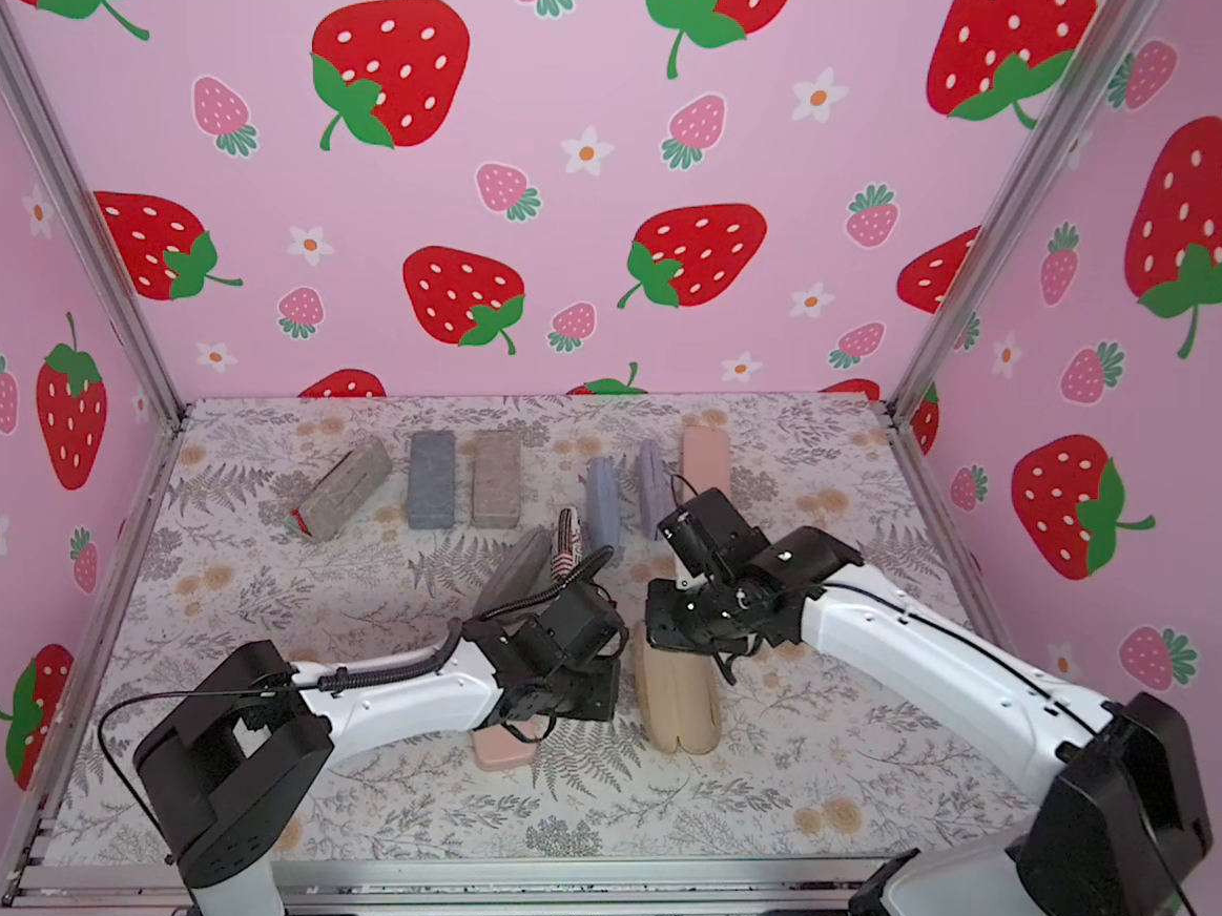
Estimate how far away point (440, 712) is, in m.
0.573
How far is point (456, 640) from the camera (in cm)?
60.4
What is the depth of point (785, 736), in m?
0.897
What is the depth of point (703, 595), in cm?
72.1
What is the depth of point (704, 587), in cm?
75.9
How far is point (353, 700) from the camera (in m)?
0.505
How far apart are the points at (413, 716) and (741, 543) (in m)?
0.310
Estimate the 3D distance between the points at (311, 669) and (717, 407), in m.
0.916
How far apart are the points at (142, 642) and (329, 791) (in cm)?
32.5
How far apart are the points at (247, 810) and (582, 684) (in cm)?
38.5
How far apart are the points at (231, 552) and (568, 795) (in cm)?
55.4
